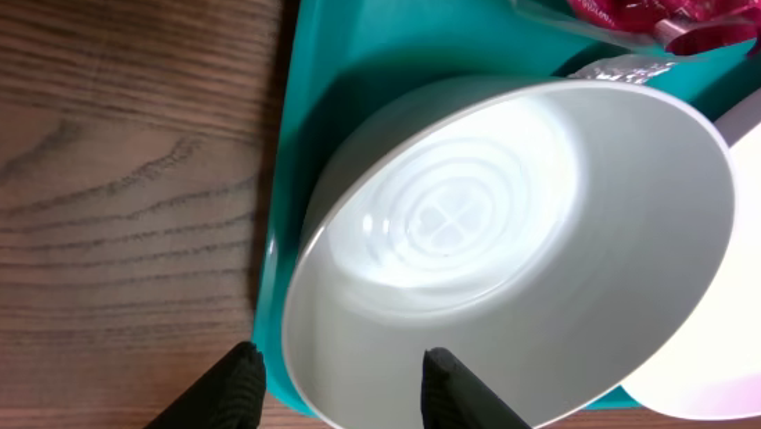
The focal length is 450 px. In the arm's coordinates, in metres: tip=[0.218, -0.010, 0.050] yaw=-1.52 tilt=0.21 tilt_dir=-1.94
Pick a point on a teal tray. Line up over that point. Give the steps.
Teal tray: at (405, 24)
Spot straight below the gripper: (311, 237)
Error right in the picture ≈ 0.028 m
Error up in the picture ≈ 0.058 m
Picture right, in the arm's axes = (cos(yaw), sin(yaw)) = (cos(-1.52), sin(-1.52)) = (0.051, -0.999)
Picture up, in the arm's axes = (-sin(yaw), cos(yaw)) = (0.999, 0.051)
Move = error right * picture right + error up * picture up = 0.028 * (0.051, -0.999) + 0.058 * (0.999, 0.051) = (0.059, -0.025) m
Target = tip + move = (0.218, -0.010) + (0.059, -0.025) = (0.277, -0.035) m
Distance to move = sqrt(0.059^2 + (-0.025)^2) = 0.064 m
Lined up to begin with (within 0.02 m)? 0.064 >= 0.02, so no
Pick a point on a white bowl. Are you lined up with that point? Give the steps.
White bowl: at (519, 220)
Spot straight below the gripper: (311, 237)
Error right in the picture ≈ 0.071 m
Error up in the picture ≈ -0.005 m (measured in the arm's xy plane; from this camera angle, the point appears above the landing spot)
Picture right, in the arm's axes = (cos(yaw), sin(yaw)) = (cos(-1.52), sin(-1.52)) = (0.051, -0.999)
Picture up, in the arm's axes = (-sin(yaw), cos(yaw)) = (0.999, 0.051)
Move = error right * picture right + error up * picture up = 0.071 * (0.051, -0.999) + (-0.005) * (0.999, 0.051) = (-0.001, -0.071) m
Target = tip + move = (0.218, -0.010) + (-0.001, -0.071) = (0.217, -0.081) m
Distance to move = sqrt((-0.001)^2 + (-0.071)^2) = 0.071 m
Lined up (within 0.02 m)? 0.071 >= 0.02, so no
